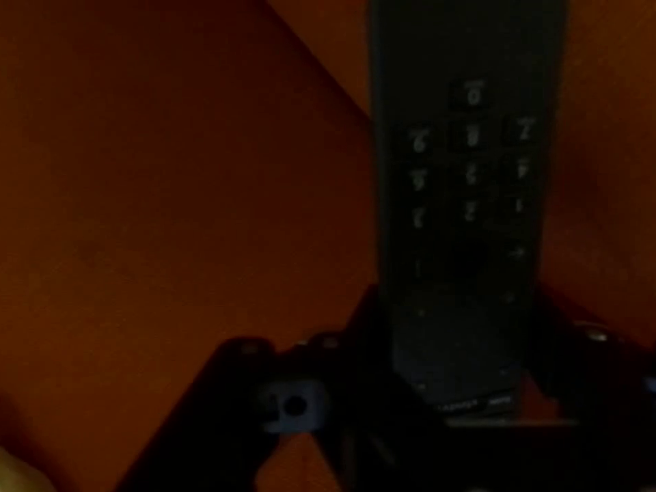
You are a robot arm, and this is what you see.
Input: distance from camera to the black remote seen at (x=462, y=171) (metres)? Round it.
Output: 0.12 m
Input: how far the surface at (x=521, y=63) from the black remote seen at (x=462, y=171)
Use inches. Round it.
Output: 1 in
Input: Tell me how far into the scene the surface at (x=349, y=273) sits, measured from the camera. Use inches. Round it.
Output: 14 in
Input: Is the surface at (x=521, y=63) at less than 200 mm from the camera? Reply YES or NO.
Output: YES
